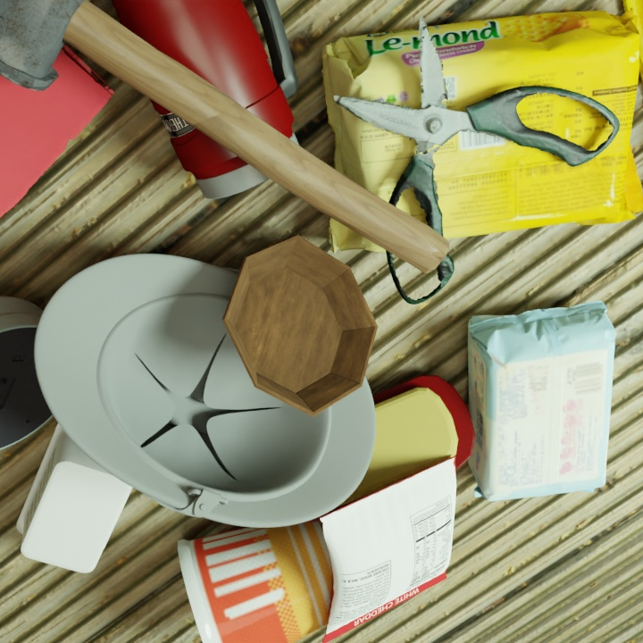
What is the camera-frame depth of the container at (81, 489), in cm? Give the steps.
Edge pixels: (73, 441), (26, 558)
Physical size across the view: about 10.7 cm
Apparent size = sqrt((73 - 26)^2 + (558 - 441)^2) = 126 px
Focal length: about 820 px
Depth = focal length * physical size / apparent size = 820 * 10.7 / 126 = 69.6 cm
